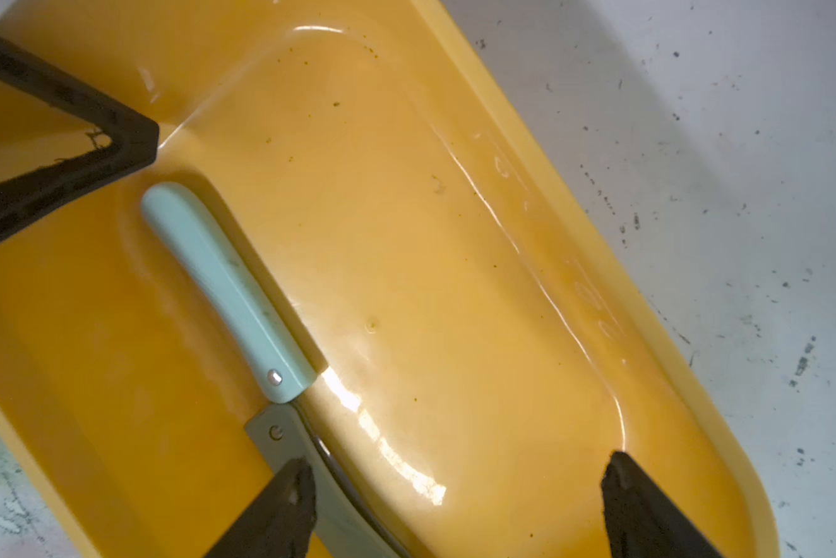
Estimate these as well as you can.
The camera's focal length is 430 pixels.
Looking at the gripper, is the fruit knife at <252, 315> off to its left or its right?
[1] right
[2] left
2
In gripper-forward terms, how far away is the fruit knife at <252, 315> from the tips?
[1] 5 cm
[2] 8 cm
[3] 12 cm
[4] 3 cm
2
